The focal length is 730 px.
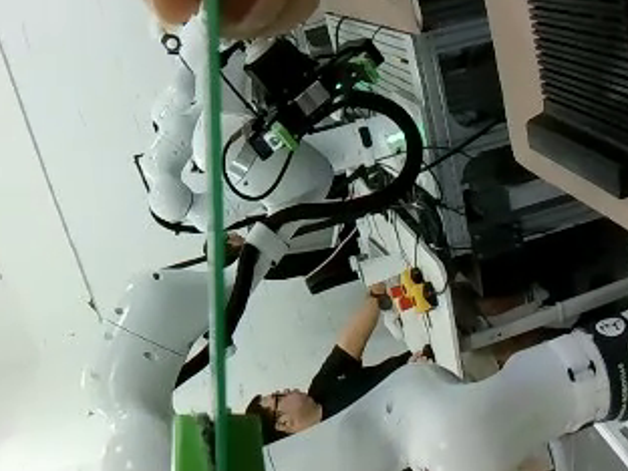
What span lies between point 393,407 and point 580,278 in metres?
1.800

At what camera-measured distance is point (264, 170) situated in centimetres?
75.8

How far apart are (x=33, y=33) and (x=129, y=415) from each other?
4.088m

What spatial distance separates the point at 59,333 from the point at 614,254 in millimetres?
3985

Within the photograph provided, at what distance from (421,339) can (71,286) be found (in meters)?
3.326

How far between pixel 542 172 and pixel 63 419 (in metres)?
4.284

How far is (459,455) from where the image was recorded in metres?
0.727

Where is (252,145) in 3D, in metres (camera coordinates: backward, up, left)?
(-0.729, 0.091, 0.061)

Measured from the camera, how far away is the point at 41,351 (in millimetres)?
5016

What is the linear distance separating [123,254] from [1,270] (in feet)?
2.901

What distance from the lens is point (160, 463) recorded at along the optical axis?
2.468ft

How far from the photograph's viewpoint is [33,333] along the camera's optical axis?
495.3 centimetres

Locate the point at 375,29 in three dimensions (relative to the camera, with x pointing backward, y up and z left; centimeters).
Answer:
(-205.6, 59.7, -19.0)

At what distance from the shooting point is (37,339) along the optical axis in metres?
4.979

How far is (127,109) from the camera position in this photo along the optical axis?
14.969ft

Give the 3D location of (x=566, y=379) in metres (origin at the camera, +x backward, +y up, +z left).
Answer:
(-0.781, -0.158, -0.290)

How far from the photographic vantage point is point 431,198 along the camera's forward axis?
6.342 ft

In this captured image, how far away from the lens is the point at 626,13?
53.2 cm
